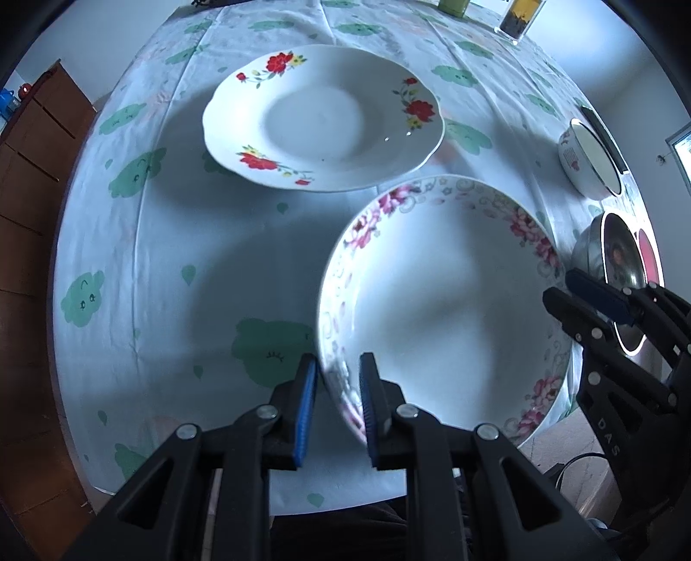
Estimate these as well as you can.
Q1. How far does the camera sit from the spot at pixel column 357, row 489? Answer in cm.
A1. approx. 14.1cm

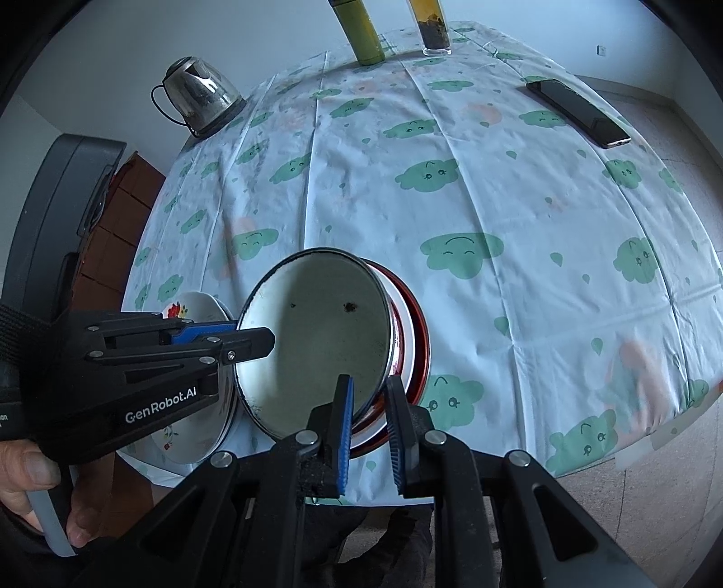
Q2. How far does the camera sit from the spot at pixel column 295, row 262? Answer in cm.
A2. approx. 16.2cm

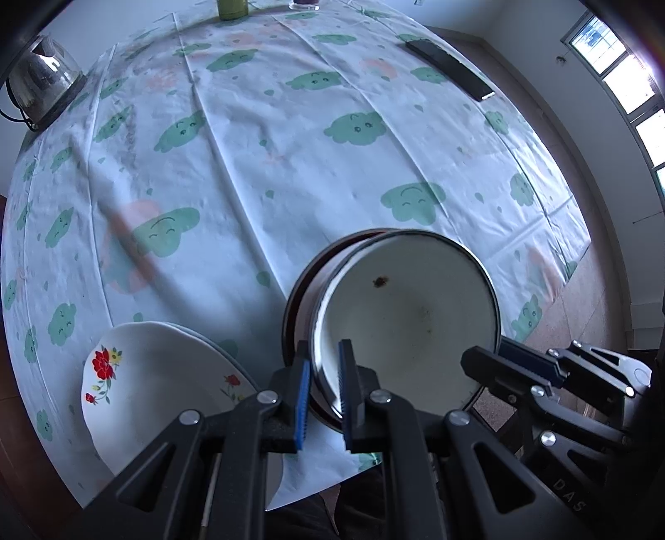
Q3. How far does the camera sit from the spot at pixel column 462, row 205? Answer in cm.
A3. approx. 22.3cm

